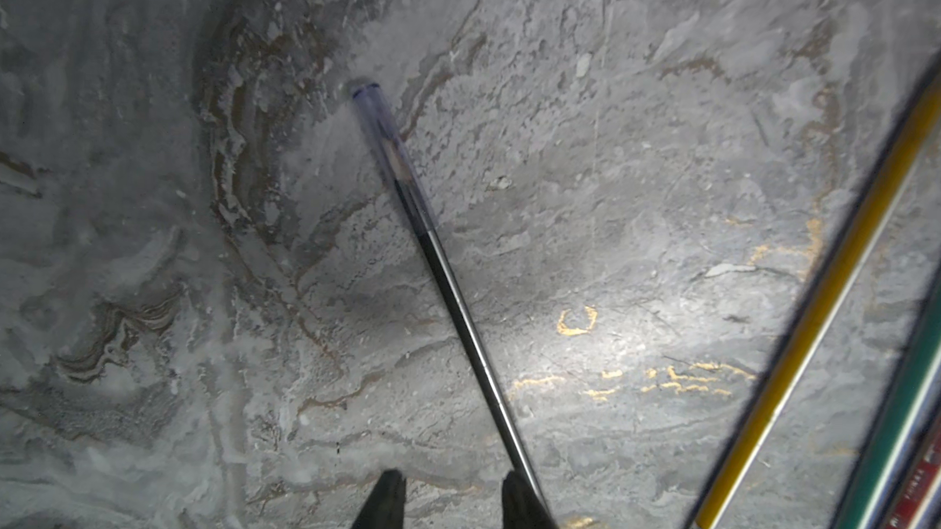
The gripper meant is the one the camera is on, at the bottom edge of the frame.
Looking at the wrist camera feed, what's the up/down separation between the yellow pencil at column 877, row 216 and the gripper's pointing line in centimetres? 5.8 centimetres up
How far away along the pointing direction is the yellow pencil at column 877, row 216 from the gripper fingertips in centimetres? around 4.4 centimetres
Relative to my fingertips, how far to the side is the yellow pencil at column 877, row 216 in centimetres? 12.8 centimetres to the right
